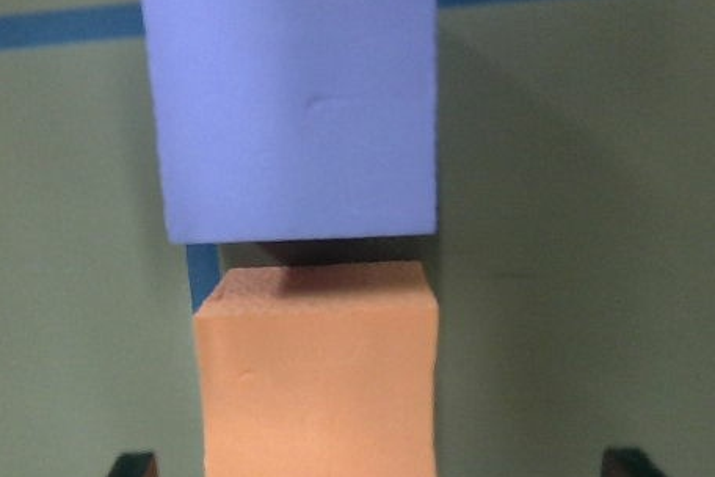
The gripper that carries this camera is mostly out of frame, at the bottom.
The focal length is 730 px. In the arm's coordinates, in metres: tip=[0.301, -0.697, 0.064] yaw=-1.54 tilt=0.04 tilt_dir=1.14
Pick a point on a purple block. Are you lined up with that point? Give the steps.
Purple block: at (293, 66)
Where the gripper would land: (378, 439)
Offset right in the picture ~ -0.017 m
Offset up in the picture ~ 0.087 m
Picture right, in the arm's axes = (cos(yaw), sin(yaw)) = (cos(-1.54), sin(-1.54)) = (0.031, -1.000)
Picture up, in the arm's axes = (-sin(yaw), cos(yaw)) = (1.000, 0.031)
Move = offset right * picture right + offset up * picture up = -0.017 * (0.031, -1.000) + 0.087 * (1.000, 0.031) = (0.086, 0.020) m
New position = tip + move = (0.301, -0.697) + (0.086, 0.020) = (0.387, -0.677) m
Distance to move = sqrt(0.086**2 + 0.020**2) = 0.088 m
Lined up (within 0.02 m)? 0.088 >= 0.02, so no
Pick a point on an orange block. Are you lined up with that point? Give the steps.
Orange block: at (315, 353)
Where the gripper would land: (378, 439)
Offset right in the picture ~ -0.014 m
Offset up in the picture ~ 0.021 m
Picture right, in the arm's axes = (cos(yaw), sin(yaw)) = (cos(-1.54), sin(-1.54)) = (0.031, -1.000)
Picture up, in the arm's axes = (-sin(yaw), cos(yaw)) = (1.000, 0.031)
Move = offset right * picture right + offset up * picture up = -0.014 * (0.031, -1.000) + 0.021 * (1.000, 0.031) = (0.021, 0.015) m
New position = tip + move = (0.301, -0.697) + (0.021, 0.015) = (0.322, -0.682) m
Distance to move = sqrt(0.021**2 + 0.015**2) = 0.026 m
Lined up (within 0.02 m)? 0.026 >= 0.02, so no
